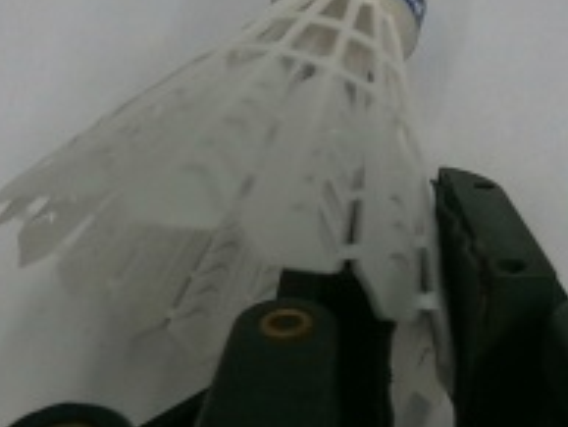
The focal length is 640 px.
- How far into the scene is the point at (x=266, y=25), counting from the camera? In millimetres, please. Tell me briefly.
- The point at (x=266, y=25) sits about 82 millimeters away.
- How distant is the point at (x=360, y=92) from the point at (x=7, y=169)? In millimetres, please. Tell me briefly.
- I get 81 millimeters.
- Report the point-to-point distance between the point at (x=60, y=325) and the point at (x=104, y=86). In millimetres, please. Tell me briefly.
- roughly 47 millimeters
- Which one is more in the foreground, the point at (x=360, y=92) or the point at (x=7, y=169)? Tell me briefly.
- The point at (x=360, y=92), I think.
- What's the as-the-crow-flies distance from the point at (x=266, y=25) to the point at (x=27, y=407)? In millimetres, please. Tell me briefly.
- Just about 82 millimeters.
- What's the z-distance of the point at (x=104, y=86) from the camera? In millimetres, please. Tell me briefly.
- The camera is 131 millimeters from the point at (x=104, y=86).
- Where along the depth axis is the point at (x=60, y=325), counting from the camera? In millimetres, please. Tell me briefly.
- 121 millimeters or so.
